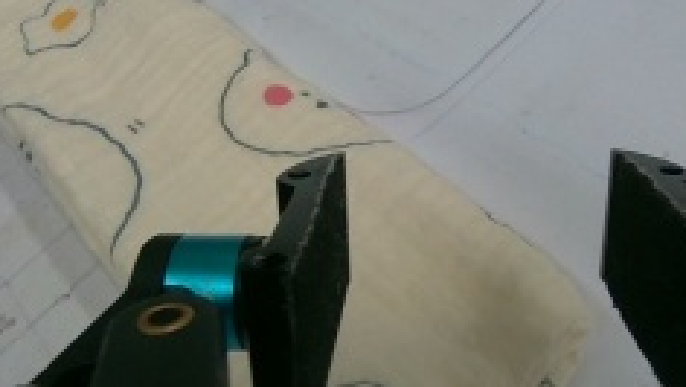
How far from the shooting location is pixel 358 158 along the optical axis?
0.152 meters

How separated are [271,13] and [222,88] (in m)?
0.056

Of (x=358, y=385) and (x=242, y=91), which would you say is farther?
(x=242, y=91)

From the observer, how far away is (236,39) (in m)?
0.191

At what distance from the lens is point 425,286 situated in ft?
0.374

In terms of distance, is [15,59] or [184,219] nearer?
[184,219]

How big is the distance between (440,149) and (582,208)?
1.64 inches

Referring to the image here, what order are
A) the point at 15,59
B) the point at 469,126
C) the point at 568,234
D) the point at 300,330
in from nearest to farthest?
the point at 300,330 → the point at 568,234 → the point at 469,126 → the point at 15,59

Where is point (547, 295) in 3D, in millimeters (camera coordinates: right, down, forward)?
(37, 18, 112)

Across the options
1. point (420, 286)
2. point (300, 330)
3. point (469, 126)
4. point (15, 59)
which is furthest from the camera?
point (15, 59)

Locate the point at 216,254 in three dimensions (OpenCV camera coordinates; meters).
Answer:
(-0.015, 0.007, 0.080)

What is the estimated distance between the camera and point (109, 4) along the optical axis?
0.709ft

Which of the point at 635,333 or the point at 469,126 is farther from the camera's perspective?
the point at 469,126

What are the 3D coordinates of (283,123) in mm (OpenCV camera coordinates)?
(-15, -18, 166)

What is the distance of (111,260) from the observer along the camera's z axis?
159 millimetres

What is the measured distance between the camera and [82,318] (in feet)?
0.596

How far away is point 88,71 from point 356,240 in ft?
0.388

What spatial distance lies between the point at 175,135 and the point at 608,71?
0.392 ft

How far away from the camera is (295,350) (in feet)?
0.239

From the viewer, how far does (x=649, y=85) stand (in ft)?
0.529

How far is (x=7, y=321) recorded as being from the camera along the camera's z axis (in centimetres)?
19.0

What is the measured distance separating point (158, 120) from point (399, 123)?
6.7 cm

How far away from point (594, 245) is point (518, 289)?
4.0cm
